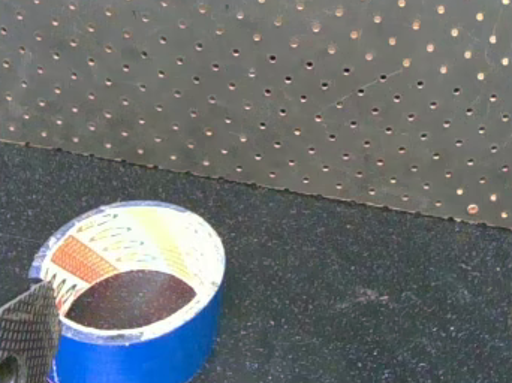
please estimate depth for the tape roll
A. 91.9 cm B. 27.5 cm C. 61.5 cm D. 41.1 cm
-> B
How far forward must the end effector still travel before its fingertips come level with the pegboard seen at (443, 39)?
A. 11.9 cm B. 33.4 cm C. 16.8 cm D. 23.7 cm
-> D
How far to the side of the end effector does the tape roll lie?
A. right: 8.1 cm B. left: 8.1 cm
-> B
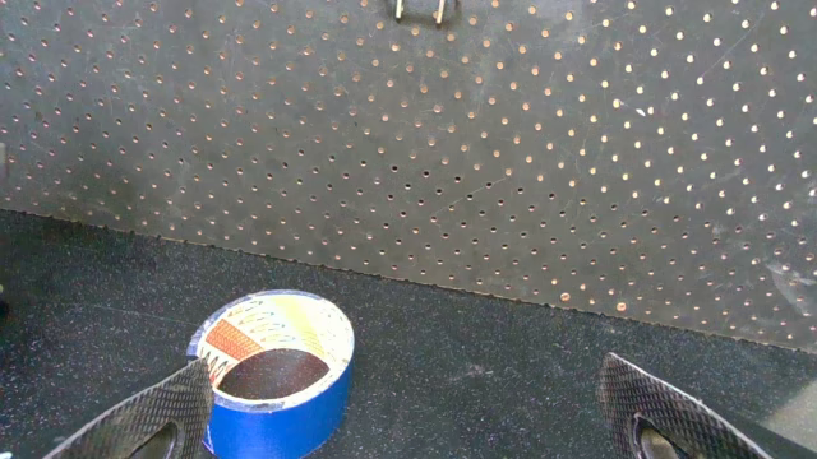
please estimate depth for the tape roll
A. 16.5 cm B. 45.2 cm C. 27.3 cm D. 74.8 cm
-> C
How far forward must the end effector still travel before its fingertips come level with the blue tape seen at (268, 429)?
A. 3.2 cm B. 10.4 cm C. 5.8 cm
-> C
How far to the side of the end effector does the blue tape seen at (268, 429) lie?
A. left: 6.8 cm B. right: 6.8 cm
-> A
